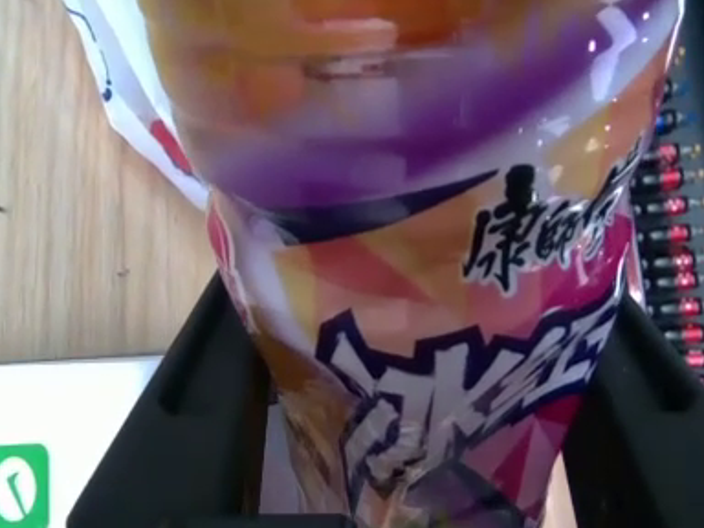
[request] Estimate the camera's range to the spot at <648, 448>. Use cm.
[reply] 7.4 cm
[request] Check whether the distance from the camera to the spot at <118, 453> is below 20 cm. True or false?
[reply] True
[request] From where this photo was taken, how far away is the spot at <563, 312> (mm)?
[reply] 73 mm
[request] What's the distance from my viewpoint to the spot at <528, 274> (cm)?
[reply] 6.8 cm
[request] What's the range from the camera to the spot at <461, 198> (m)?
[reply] 0.061 m
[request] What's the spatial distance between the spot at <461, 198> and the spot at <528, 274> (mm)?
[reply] 13 mm
